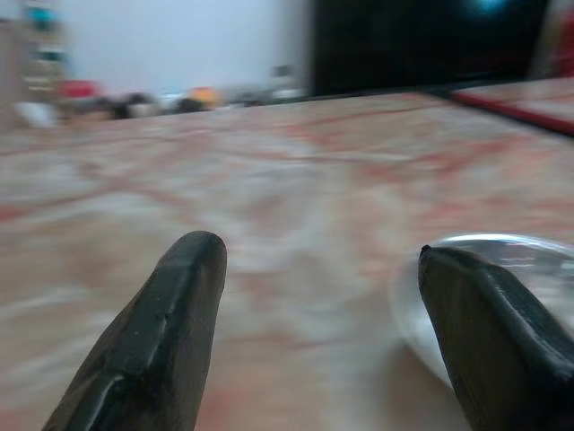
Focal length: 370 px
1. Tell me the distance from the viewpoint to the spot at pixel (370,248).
The distance from the camera to the spot at pixel (370,248) is 33.3 centimetres.
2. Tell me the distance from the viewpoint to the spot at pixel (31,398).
The distance from the camera to the spot at pixel (31,398) is 21.1 centimetres.
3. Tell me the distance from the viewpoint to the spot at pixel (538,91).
The distance from the camera to the spot at pixel (538,91) is 90.9 centimetres.
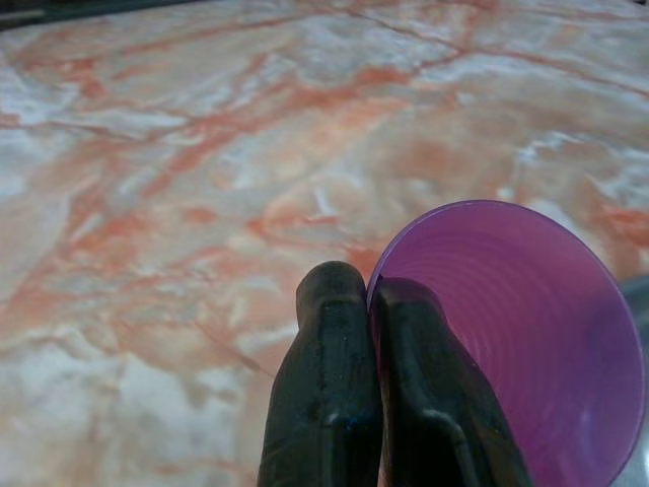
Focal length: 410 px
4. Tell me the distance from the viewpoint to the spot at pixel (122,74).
The distance from the camera to the spot at pixel (122,74) is 49.2 centimetres.
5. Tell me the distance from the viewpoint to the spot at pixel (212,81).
The distance from the camera to the spot at pixel (212,81) is 46.4 centimetres.
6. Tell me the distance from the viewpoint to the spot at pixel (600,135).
The distance from the camera to the spot at pixel (600,135) is 35.2 centimetres.
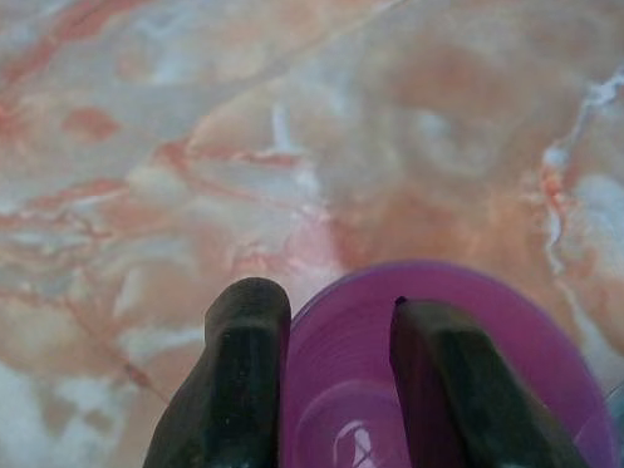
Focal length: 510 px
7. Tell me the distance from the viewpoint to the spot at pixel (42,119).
The distance from the camera to the spot at pixel (42,119) is 25.0 centimetres.
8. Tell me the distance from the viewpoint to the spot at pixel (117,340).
The distance from the camera to the spot at pixel (117,340) is 19.5 centimetres.
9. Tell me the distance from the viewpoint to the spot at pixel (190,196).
The distance from the camera to the spot at pixel (190,196) is 23.2 centimetres.
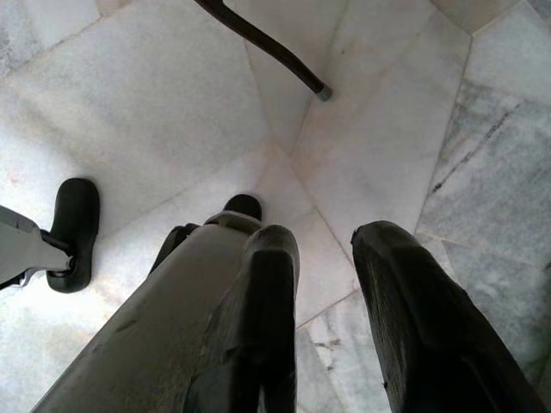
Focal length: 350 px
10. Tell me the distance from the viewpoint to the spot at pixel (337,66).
The distance from the camera to the spot at pixel (337,66) is 61.3 centimetres.
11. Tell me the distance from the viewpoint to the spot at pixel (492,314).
The distance from the camera to the spot at pixel (492,314) is 66.5 centimetres.
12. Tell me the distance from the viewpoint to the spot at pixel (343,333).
The distance from the camera to the spot at pixel (343,333) is 64.6 centimetres.
